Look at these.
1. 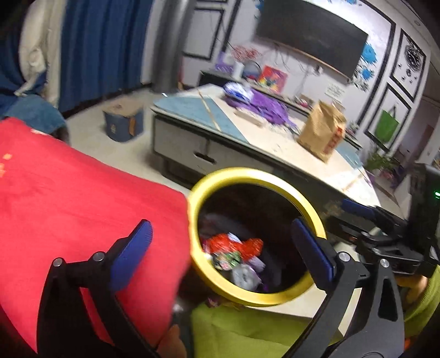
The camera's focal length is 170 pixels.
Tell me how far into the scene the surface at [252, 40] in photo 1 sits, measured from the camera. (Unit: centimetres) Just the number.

152.6

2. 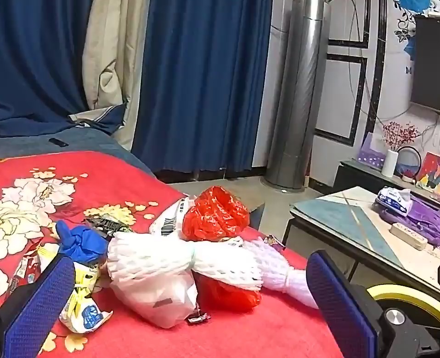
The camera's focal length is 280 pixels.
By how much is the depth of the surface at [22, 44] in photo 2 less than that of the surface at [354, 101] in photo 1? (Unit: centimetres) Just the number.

20.1

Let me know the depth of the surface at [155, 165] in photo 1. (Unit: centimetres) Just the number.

103.1

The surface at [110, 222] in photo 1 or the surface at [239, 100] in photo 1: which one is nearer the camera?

surface at [110, 222] in photo 1

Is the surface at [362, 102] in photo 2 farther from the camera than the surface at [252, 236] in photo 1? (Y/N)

Y

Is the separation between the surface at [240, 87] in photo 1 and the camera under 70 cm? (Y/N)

N

